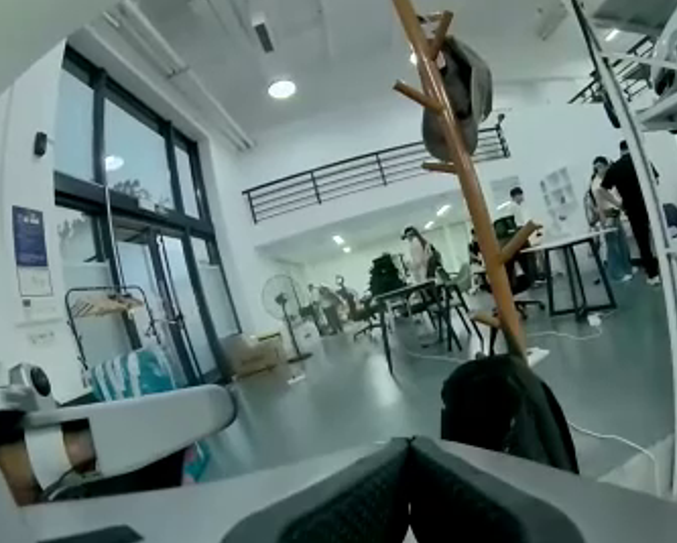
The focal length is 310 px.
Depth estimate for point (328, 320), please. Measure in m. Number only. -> 5.7
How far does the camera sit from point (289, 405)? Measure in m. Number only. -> 2.9
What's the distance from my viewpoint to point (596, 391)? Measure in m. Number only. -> 1.1
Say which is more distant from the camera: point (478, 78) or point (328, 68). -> point (328, 68)
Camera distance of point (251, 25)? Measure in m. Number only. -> 4.1
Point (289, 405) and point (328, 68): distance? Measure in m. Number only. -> 5.7
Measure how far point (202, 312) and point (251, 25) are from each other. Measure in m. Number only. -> 4.4
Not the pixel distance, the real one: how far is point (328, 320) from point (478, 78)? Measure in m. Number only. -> 5.4
